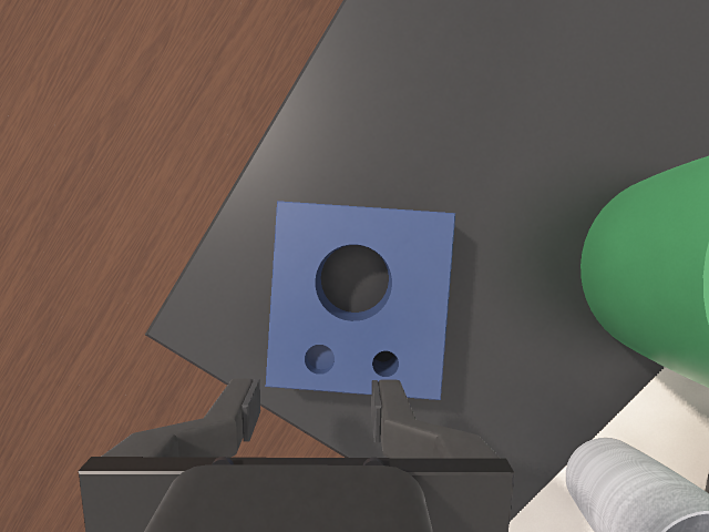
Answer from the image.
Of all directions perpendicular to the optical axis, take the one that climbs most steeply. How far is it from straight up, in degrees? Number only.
87

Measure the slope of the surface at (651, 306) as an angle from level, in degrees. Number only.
89

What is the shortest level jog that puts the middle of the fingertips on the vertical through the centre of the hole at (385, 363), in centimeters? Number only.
2.7

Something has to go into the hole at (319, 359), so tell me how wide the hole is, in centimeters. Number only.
1.3

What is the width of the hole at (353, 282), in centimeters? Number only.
3.3

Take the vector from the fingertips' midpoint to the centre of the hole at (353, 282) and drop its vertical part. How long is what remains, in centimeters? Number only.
4.0

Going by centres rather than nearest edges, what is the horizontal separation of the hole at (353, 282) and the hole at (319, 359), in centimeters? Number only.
3.6

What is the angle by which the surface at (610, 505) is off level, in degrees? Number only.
88

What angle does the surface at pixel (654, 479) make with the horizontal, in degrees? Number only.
88

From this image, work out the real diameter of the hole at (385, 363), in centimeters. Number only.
1.1

